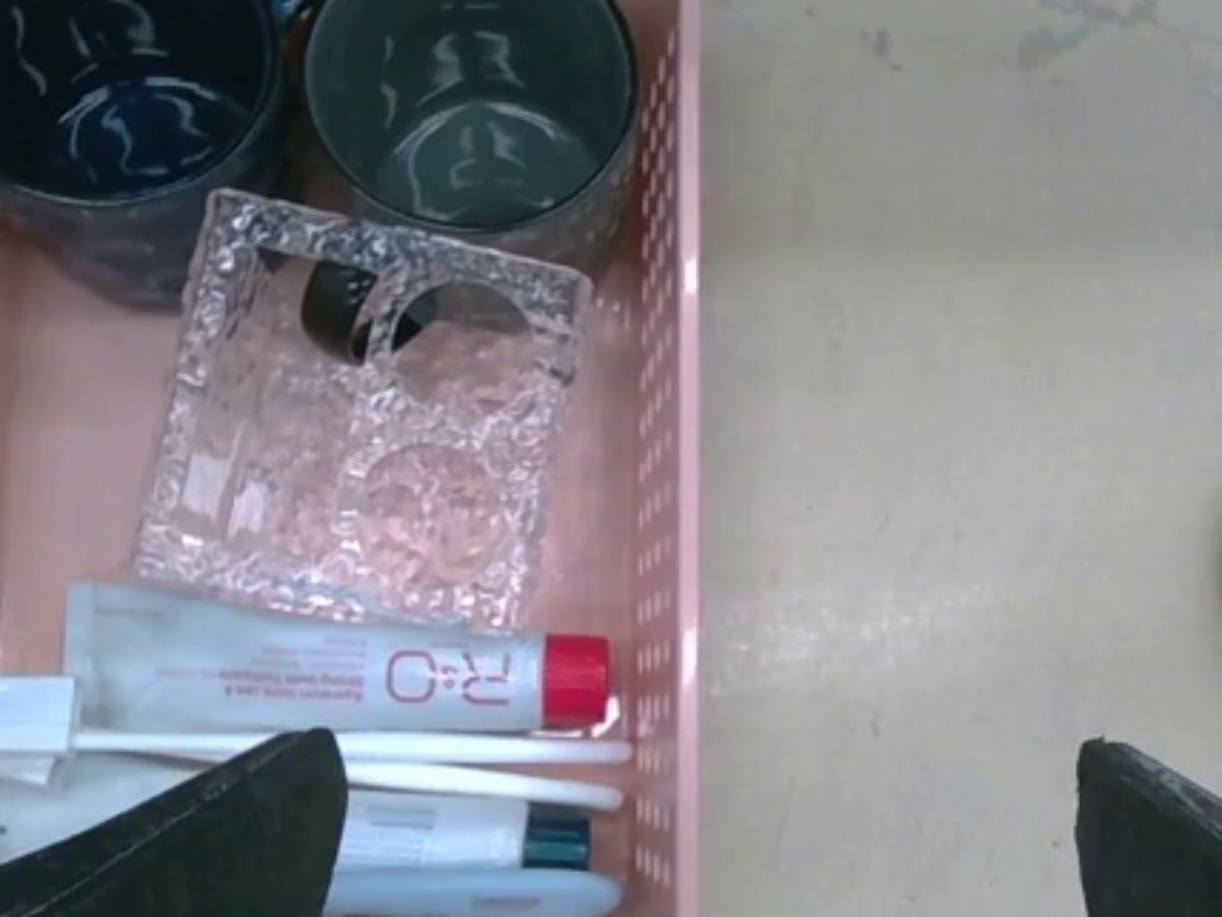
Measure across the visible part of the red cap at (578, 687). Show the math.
Actual size ≈ 2.7 cm
Opposite edges: (578, 635), (578, 727)
Apparent size = 727 − 635 = 92 px
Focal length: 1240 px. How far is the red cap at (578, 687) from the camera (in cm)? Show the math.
Distance from the camera = focal length × actual size ÷ apparent size = 1240 × 2.7 ÷ 92 = 36.4 cm
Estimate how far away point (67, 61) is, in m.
0.347
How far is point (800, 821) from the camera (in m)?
0.409
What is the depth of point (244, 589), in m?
0.308
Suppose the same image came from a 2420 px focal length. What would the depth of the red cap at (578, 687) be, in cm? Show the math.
Distance from the camera = focal length × actual size ÷ apparent size = 2420 × 2.7 ÷ 92 = 71.0 cm
